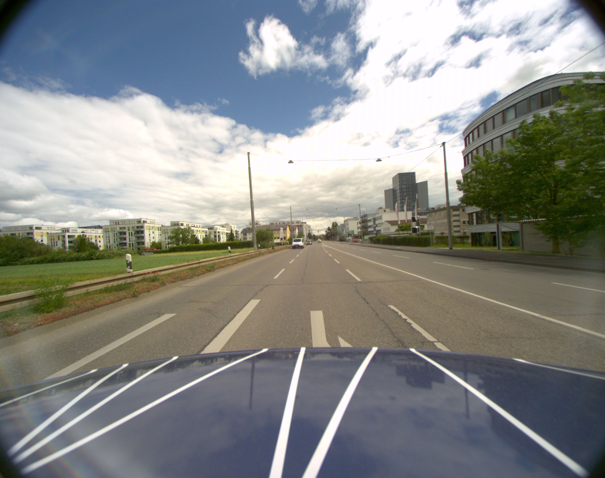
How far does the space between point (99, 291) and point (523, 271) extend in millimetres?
15516

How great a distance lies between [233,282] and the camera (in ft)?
29.0

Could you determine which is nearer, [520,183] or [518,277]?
[518,277]

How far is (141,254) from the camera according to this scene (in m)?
70.1

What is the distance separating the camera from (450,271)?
1004 centimetres

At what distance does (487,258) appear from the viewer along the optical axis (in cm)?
1324

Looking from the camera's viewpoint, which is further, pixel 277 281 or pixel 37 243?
pixel 37 243

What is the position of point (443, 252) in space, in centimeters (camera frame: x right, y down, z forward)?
(1243, 95, 1884)

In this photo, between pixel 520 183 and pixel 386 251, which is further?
pixel 386 251

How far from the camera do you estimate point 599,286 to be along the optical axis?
651 cm

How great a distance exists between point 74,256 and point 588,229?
326ft

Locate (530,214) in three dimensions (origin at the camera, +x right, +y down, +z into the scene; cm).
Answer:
(1886, -221, 1768)

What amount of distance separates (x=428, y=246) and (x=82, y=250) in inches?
4063

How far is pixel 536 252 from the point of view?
16.0m

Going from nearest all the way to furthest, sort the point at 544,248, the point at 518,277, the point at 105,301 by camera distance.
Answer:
the point at 105,301 → the point at 518,277 → the point at 544,248

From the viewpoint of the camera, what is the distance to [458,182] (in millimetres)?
18135

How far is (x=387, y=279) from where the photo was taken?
8.36 meters

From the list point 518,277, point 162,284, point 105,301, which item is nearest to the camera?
point 105,301

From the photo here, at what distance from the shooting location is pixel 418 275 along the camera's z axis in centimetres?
912

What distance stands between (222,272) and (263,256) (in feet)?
32.6

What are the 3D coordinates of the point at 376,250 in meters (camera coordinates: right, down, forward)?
(9.45, 1.18, 27.57)

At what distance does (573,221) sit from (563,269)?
8560 mm

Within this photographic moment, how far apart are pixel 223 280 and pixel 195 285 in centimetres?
116
